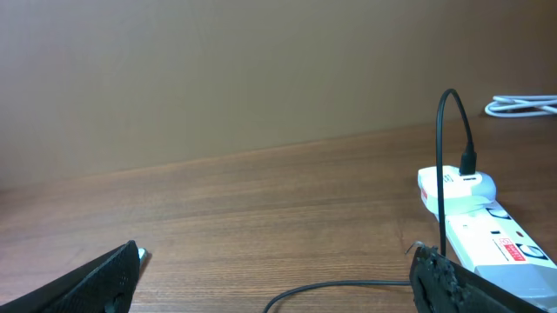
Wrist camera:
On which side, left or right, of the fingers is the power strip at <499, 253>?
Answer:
right
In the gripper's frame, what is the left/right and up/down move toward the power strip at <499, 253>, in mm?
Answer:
202 to the right / 114 down
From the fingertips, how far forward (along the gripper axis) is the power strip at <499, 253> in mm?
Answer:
123
